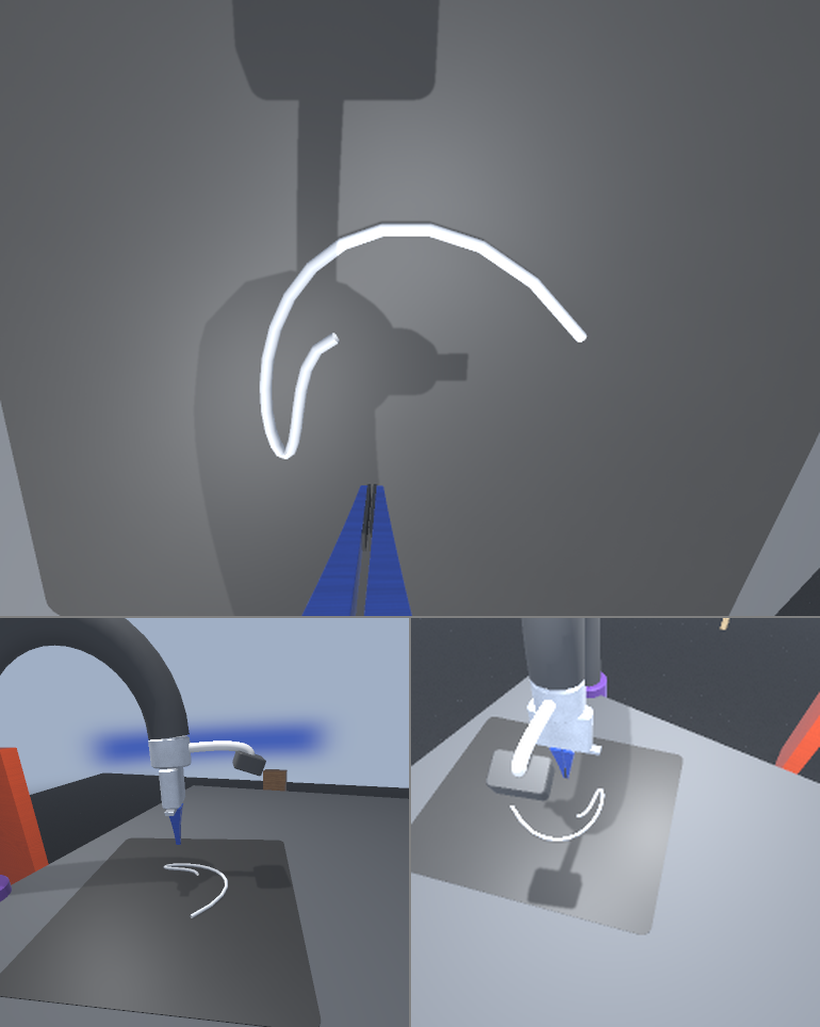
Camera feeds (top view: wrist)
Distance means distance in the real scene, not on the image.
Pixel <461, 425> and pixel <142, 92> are 205 millimetres apart.
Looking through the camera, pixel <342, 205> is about 188 millimetres away.
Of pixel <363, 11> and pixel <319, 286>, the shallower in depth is pixel <363, 11>.
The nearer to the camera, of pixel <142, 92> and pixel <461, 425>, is pixel <142, 92>.
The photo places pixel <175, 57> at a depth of 166 millimetres.
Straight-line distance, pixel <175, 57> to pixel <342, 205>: 82 millimetres.
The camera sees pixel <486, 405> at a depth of 225 millimetres.
